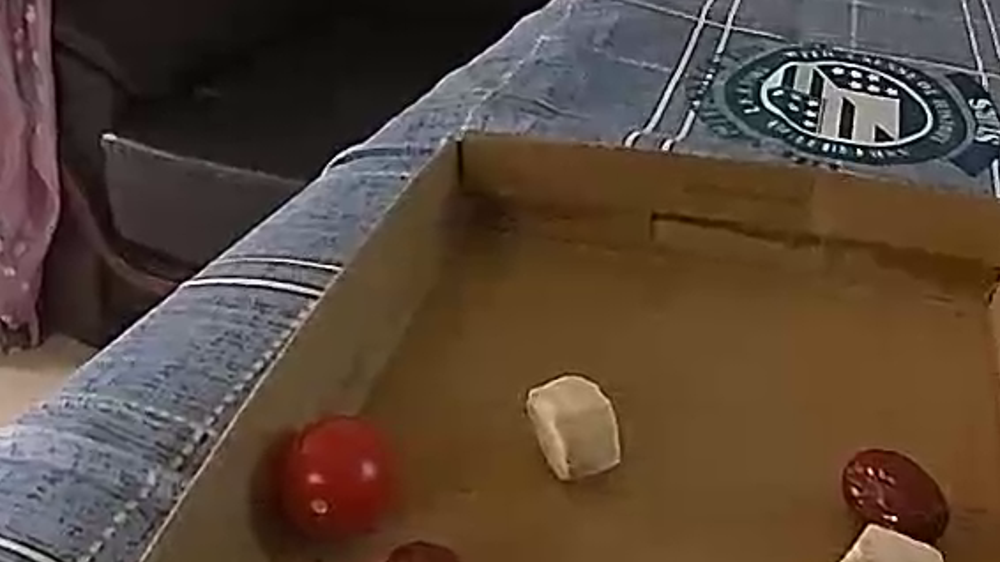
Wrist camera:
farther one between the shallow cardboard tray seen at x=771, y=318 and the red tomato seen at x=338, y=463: The shallow cardboard tray.
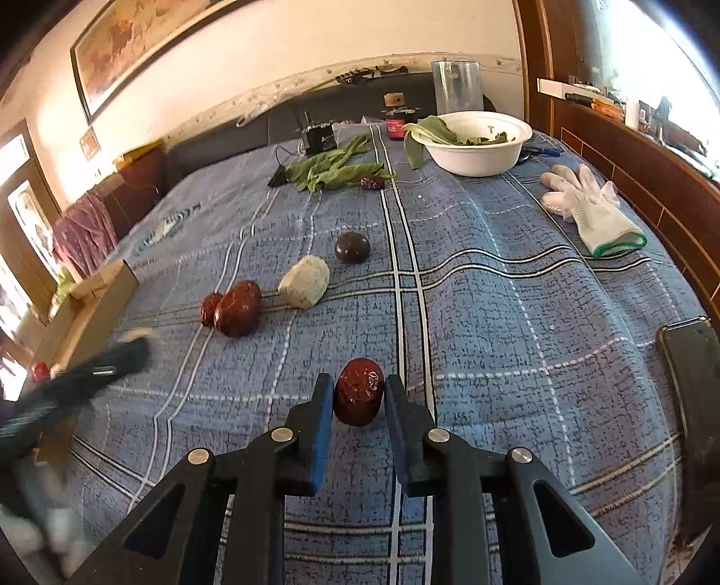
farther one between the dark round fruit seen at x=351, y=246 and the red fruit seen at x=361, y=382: The dark round fruit.
